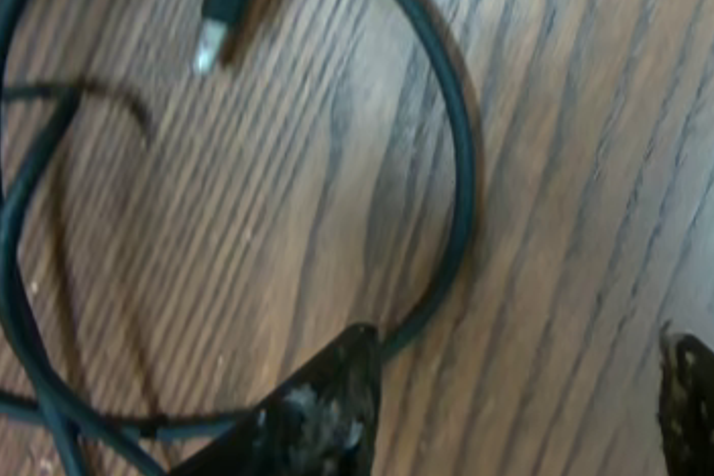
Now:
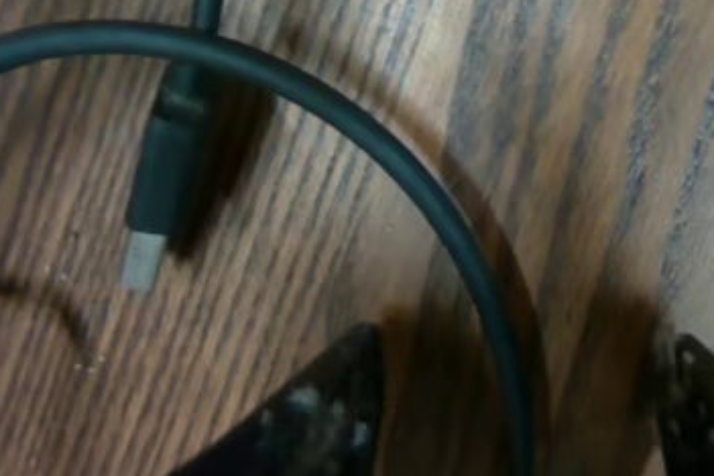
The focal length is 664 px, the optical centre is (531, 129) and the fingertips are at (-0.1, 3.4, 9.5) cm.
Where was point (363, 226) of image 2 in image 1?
[359, 44]
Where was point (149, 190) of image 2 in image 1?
out of view
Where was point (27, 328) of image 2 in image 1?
[105, 115]
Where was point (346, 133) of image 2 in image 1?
out of view
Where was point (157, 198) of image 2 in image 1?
out of view
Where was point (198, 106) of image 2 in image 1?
out of view
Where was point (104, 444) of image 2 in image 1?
[161, 202]
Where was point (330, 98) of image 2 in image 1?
out of view
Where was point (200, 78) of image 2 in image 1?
out of view
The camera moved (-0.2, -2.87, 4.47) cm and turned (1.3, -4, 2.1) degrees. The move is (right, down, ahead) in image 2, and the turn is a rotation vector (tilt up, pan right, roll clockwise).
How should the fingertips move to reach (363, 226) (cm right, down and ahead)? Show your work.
Match in image 1: (359, 44)
Lens distortion: small
Corrected for the turn = (359, 44) rotated by (-1.3, 4, -2.1) degrees = (405, 66)
Parallax in y = 66 - 226 = -160 px
Pixels from centre = 66 - 129 = -63 px
Depth = (focal length * move down - pixels from centre * move ahead) / parallax = (664 * (-2.87) - (-63) * 4.47) / (-160) = (-1905.68 - (-281.61)) / (-160) = -1624.07 / (-160) = 10.2 cm
Right of the camera = (x - centre x) * depth / focal length = (363 - 531) * 10.2 / 664 = -2.6 cm
Down from the camera = (y - centre y) * depth / focal length = (226 - 129) * 10.2 / 664 = 1.5 cm
From the fingertips = (right, down, depth) - fingertips = (-2.6, 1.5, 10.2) - (-0.1, 3.4, 9.5) = (-2.5, -1.9, 0.7) cm
Between the fingers? maybe
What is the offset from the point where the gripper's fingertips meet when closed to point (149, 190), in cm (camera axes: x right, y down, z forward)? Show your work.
Match in image 1: out of view, so can't triangulate
Depth by eye: about 8.9 cm
Right of the camera = (x - centre x) * depth / focal length = (149 - 531) * 8.9 / 664 = -5.1 cm
Down from the camera = (y - centre y) * depth / focal length = (190 - 129) * 8.9 / 664 = 0.8 cm
From the fingertips = (right, down, depth) - fingertips = (-5.1, 0.8, 8.9) - (-0.1, 3.4, 9.5) = (-5.0, -2.6, -0.6) cm
Between the fingers? no
